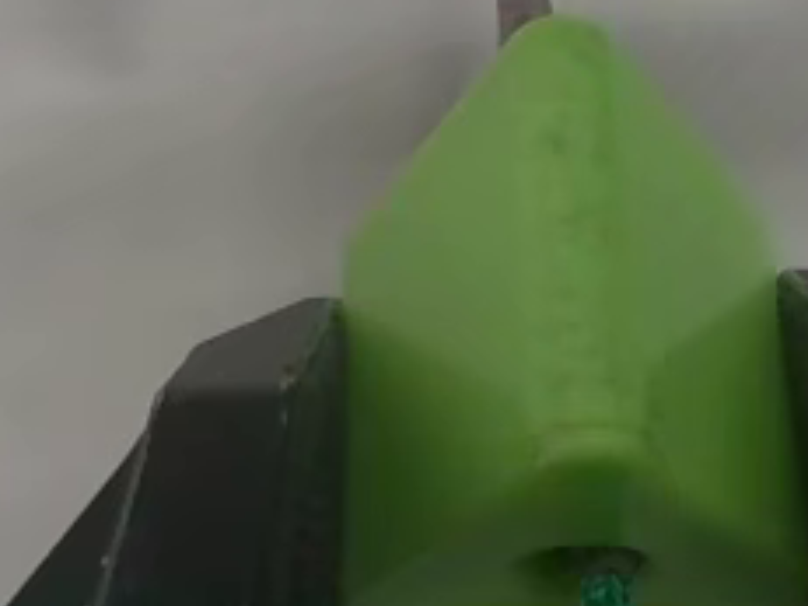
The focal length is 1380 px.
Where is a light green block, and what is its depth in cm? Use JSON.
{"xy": [561, 278], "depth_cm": 8.0}
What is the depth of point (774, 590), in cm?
8.7
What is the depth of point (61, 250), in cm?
10.9
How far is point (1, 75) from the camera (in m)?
0.121
